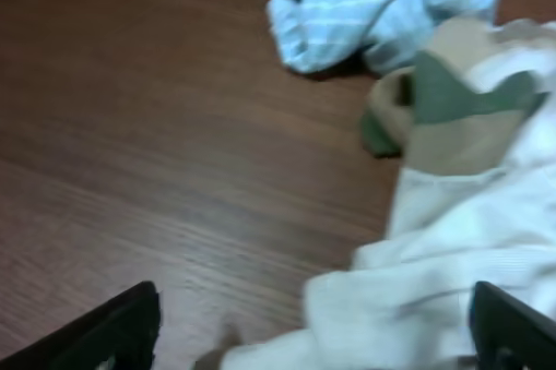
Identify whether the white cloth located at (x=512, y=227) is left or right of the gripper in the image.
right

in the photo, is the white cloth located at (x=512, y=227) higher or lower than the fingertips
higher

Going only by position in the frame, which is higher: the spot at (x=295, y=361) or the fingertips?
the fingertips

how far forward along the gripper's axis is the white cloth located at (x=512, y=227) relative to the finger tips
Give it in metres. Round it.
approx. 0.04 meters

